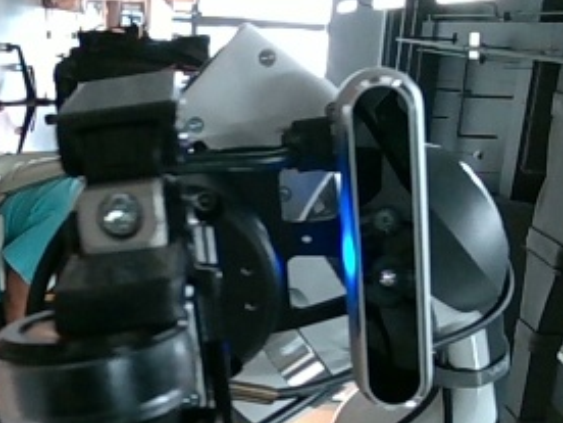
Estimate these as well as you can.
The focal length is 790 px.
[request] Range to the spot at (243, 72)? Measure in cm.
[reply] 34.7cm.
[request] How much more remote from the camera is the spot at (457, 417) than the spot at (270, 299)? Measure in cm.
[reply] 32.2cm.
[request] What's the depth of the spot at (88, 248) in this frame? Measure in cm.
[reply] 16.0cm.
[request] how far between the spot at (243, 72) and the spot at (457, 417)
Measure in cm.
[reply] 36.4cm.
[request] Find the real distance, not the image one, between the spot at (156, 280) and the spot at (229, 411). Measure in cm.
[reply] 6.6cm.
[request] Estimate the camera's range to the spot at (229, 411). Measure in cm.
[reply] 20.0cm.
